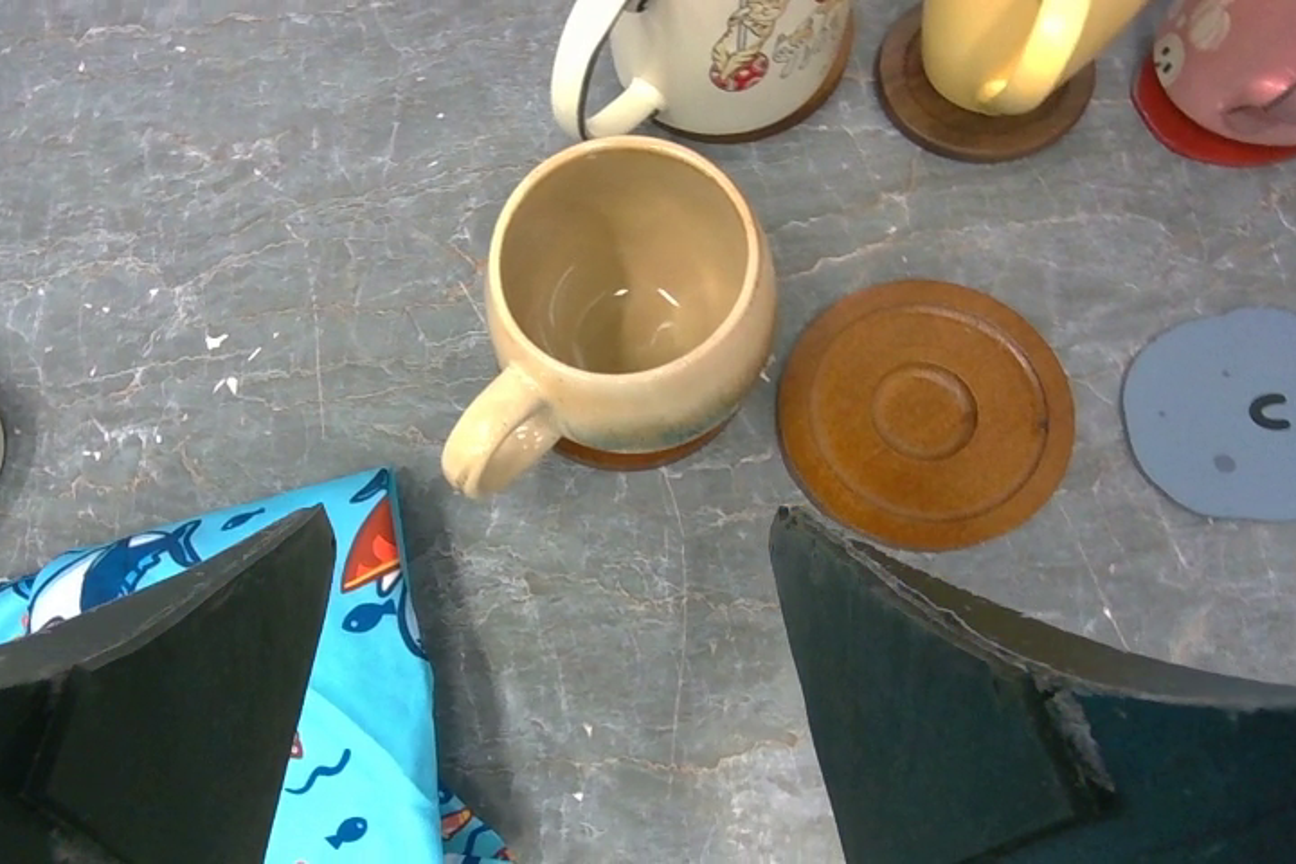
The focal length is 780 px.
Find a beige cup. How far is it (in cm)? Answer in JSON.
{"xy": [632, 292], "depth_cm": 32.7}
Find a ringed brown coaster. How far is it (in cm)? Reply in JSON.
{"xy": [924, 386], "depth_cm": 30.7}
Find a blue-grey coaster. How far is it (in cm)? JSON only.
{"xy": [1226, 377], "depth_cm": 29.5}
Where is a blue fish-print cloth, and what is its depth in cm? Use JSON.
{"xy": [368, 809], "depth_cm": 25.7}
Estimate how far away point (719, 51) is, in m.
0.292
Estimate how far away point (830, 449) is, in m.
0.303
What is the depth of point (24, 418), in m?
0.372
